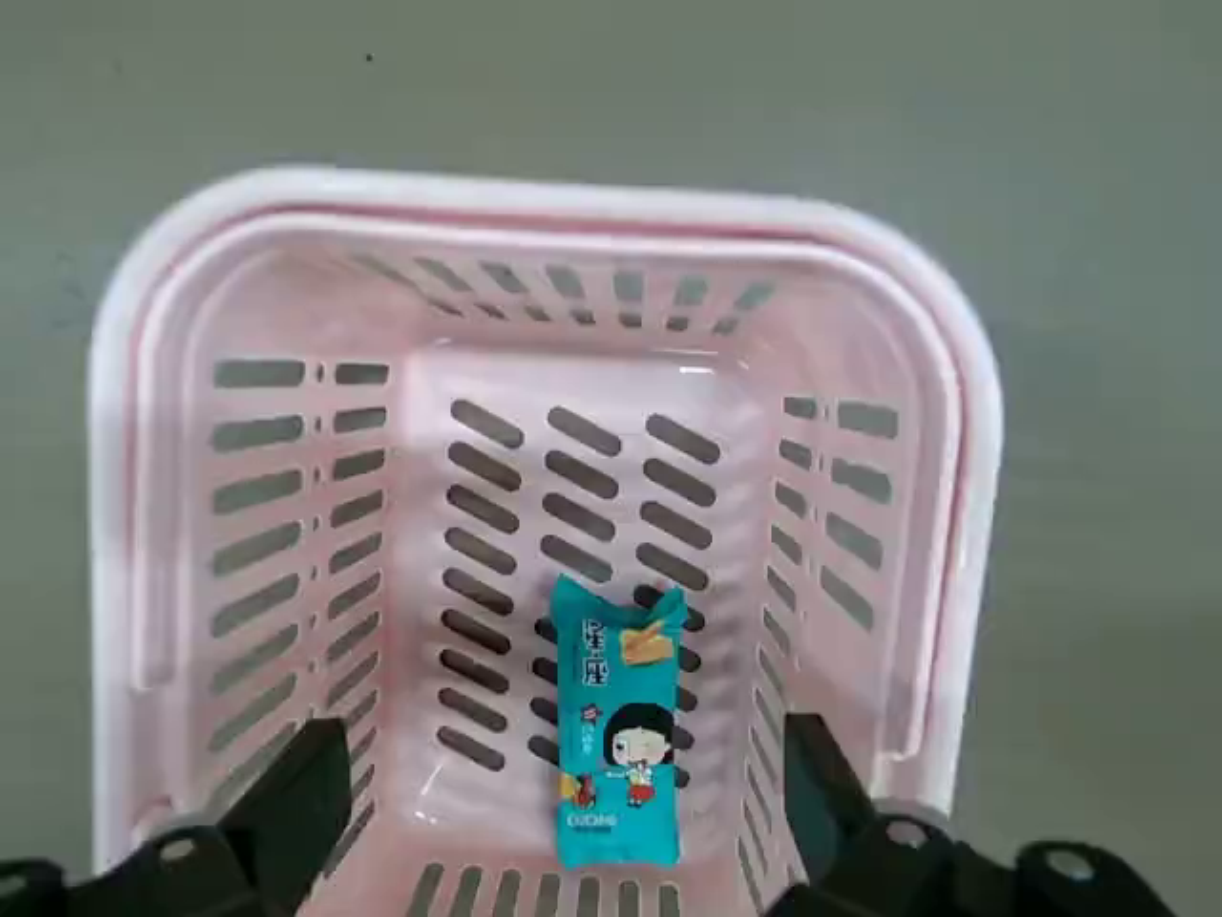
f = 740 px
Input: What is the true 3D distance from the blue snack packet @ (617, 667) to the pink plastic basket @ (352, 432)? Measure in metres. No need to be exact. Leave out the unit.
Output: 0.13
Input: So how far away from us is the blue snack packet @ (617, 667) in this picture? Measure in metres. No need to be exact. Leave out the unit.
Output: 0.28
